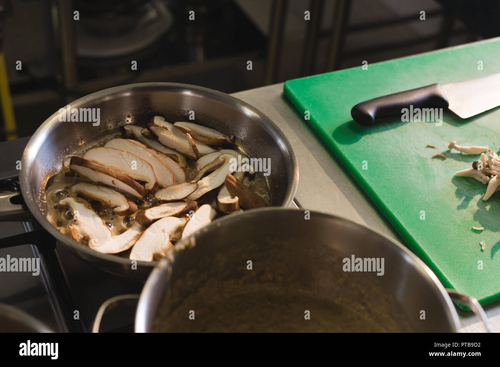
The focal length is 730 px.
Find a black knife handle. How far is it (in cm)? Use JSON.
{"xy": [398, 104], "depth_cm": 88.0}
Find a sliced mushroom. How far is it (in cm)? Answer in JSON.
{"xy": [106, 177], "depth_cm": 74.0}
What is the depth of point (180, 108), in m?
0.824
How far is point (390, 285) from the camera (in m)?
0.594
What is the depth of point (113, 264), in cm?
62.2
